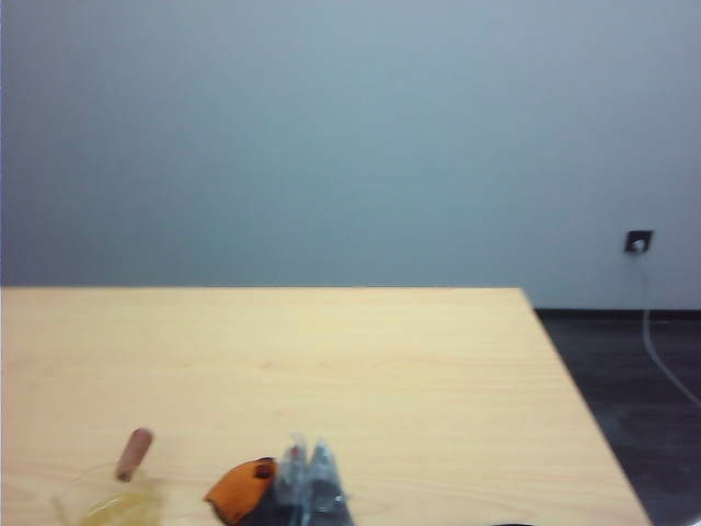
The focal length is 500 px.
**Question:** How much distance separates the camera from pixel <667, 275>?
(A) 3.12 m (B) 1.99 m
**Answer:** (B) 1.99 m

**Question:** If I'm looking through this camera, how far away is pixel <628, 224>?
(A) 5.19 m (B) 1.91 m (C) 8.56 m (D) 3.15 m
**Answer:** (B) 1.91 m

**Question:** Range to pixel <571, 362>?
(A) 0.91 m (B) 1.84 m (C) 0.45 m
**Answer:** (B) 1.84 m

